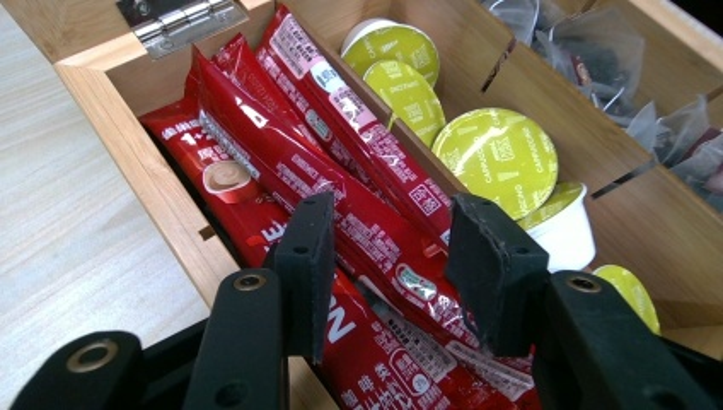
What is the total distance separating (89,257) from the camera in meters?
0.168

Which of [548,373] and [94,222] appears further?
[94,222]

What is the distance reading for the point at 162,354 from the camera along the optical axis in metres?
0.064

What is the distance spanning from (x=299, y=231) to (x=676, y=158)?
0.589ft

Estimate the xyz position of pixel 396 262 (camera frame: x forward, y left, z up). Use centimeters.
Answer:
(11.0, -1.0, -1.7)

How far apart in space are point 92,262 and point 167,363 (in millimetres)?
135

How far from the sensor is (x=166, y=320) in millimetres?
161

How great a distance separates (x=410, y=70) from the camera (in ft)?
0.581

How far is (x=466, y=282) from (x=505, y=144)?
3.87 inches

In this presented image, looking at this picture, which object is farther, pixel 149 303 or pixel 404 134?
pixel 149 303

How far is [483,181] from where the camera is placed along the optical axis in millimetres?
160

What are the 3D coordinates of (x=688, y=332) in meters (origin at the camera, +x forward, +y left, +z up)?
(0.159, -0.141, -0.055)

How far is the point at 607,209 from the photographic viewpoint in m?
0.162

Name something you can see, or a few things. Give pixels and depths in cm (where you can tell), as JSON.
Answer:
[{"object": "yellow-lidded capsules", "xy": [495, 149], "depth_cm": 16.4}, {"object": "long red stick packets", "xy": [341, 197]}]

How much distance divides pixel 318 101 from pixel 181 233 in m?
0.062

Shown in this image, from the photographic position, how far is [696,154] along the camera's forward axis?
16.0 centimetres

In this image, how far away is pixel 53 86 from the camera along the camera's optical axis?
200 mm

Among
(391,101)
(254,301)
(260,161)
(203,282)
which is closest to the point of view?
(254,301)
